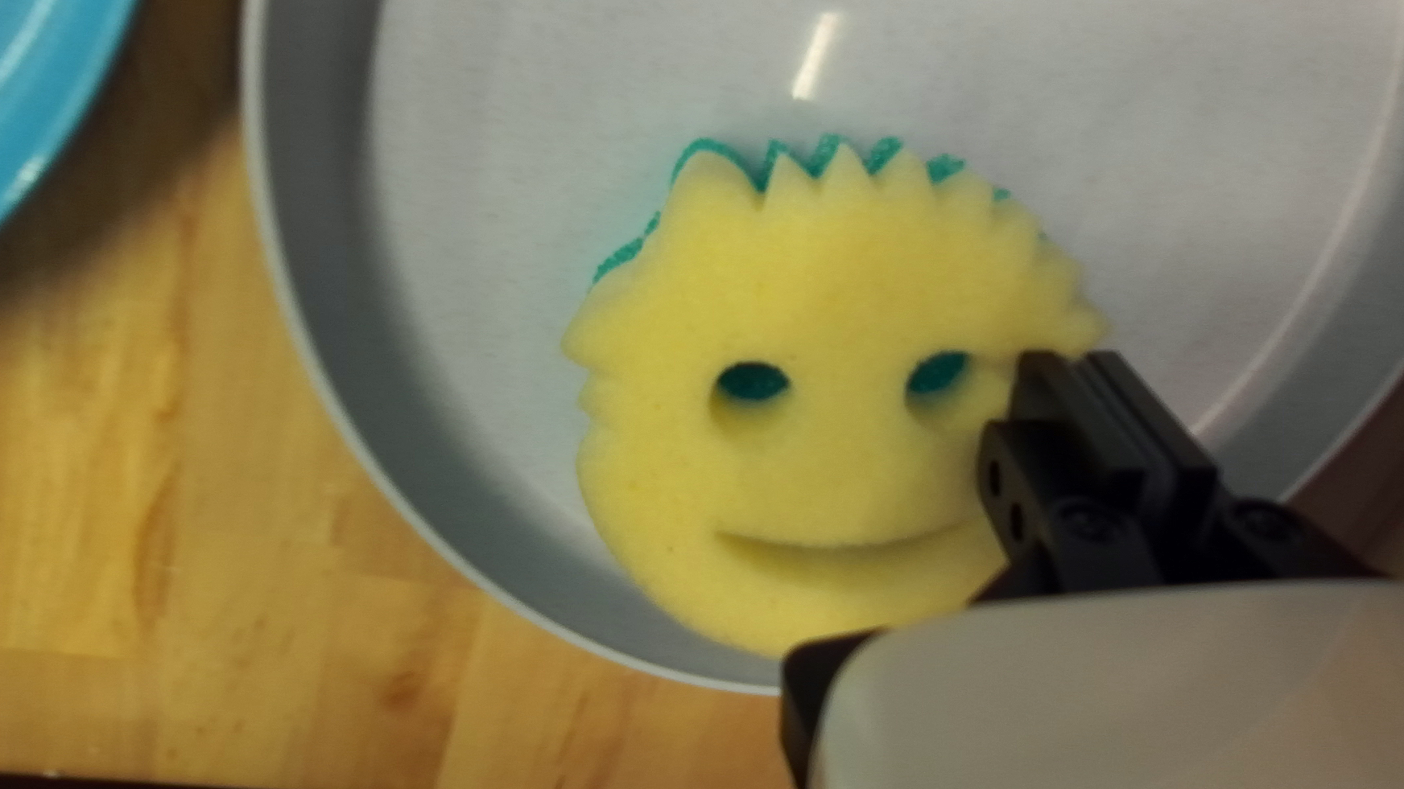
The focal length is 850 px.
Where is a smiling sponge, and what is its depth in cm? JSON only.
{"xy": [827, 306], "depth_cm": 14.4}
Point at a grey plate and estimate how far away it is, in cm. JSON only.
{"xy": [487, 210], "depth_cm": 16.8}
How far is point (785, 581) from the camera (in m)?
0.168
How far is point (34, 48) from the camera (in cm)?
13.8
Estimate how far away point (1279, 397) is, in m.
0.214
